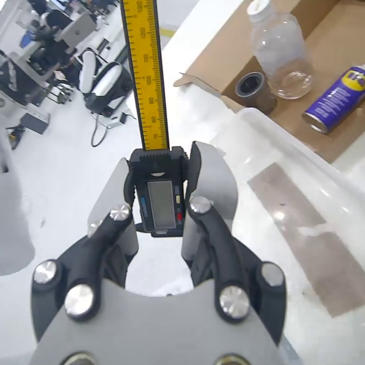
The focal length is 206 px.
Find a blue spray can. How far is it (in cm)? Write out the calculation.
Position in the image: (340, 96)
Opposite edges: (333, 84), (356, 107)
Span in the image = √((356 - 333)² + (107 - 84)²) = 33 px
Physical span ≈ 4.6 cm
Distance from the camera = focal length × physical span / span in the image = 206 × 4.6 / 33 = 28.7 cm
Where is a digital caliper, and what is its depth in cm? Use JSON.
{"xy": [138, 53], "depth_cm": 9.9}
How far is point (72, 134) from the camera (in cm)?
351.9
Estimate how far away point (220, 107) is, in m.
0.483
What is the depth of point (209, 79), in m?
0.481
